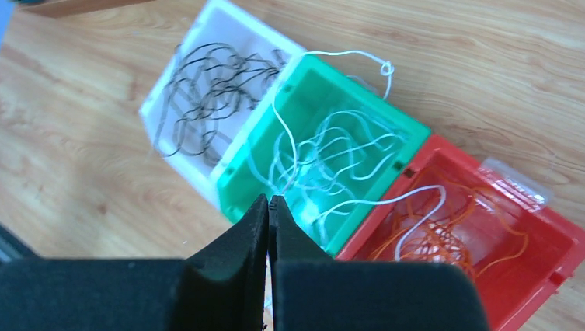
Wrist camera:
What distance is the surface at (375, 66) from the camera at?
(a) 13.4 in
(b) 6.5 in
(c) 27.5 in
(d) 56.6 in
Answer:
(a) 13.4 in
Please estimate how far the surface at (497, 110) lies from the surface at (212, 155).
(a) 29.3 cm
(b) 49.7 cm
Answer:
(a) 29.3 cm
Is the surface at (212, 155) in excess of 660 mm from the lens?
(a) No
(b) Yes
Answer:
(a) No
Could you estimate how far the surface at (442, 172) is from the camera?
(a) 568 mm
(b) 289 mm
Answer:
(b) 289 mm
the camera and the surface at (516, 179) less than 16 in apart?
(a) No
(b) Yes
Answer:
(b) Yes
